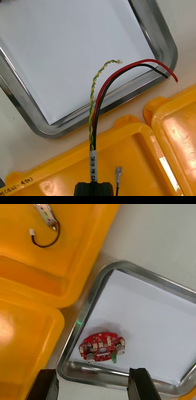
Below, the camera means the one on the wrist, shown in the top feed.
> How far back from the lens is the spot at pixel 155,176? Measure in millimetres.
roughly 309 mm
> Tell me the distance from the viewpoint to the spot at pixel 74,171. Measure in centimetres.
roughly 30.5 cm
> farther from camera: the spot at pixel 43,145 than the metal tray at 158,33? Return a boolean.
true
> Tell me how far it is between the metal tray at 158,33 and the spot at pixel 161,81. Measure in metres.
roughly 0.069 m
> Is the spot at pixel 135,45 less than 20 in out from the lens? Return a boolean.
true
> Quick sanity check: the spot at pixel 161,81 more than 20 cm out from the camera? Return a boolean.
true
